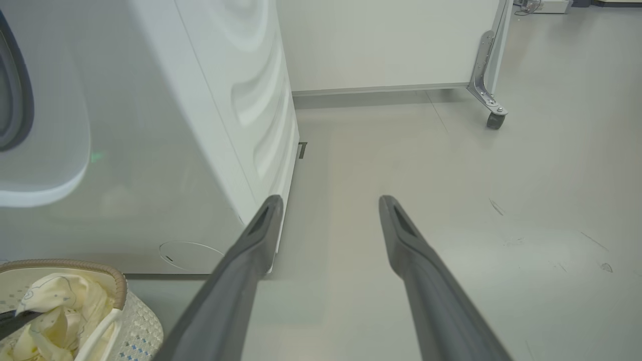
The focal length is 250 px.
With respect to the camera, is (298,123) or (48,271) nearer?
(48,271)

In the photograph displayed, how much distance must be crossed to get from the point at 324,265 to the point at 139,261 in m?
0.305

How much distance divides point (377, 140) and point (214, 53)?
55.9 cm

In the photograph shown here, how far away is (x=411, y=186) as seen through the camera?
0.582 m

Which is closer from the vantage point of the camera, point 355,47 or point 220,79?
point 220,79

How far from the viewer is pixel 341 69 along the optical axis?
2.602 feet

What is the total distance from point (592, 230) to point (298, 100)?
3.111ft

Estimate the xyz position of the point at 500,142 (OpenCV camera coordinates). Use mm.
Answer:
(499, -160, 674)

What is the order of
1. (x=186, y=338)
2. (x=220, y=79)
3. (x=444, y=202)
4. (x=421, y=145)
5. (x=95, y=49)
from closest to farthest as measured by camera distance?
(x=186, y=338), (x=95, y=49), (x=220, y=79), (x=444, y=202), (x=421, y=145)

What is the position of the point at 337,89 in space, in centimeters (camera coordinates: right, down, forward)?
(6.0, -37.3, 83.4)

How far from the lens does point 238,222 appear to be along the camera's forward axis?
31.6 cm

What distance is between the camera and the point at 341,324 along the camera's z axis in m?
0.374

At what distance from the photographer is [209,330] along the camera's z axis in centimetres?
5.7

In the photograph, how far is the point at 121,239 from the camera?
13.67 inches

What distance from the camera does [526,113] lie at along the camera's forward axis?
776 mm

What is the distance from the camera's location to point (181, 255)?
1.237 feet

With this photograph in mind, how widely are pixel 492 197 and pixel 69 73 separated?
0.678m

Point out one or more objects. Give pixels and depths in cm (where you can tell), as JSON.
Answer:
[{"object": "caster", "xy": [494, 118], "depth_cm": 71.1}, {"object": "dark curved band", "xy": [12, 90]}, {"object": "washing machine", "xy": [226, 100], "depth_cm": 28.4}, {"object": "basket", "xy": [65, 265], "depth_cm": 33.1}]
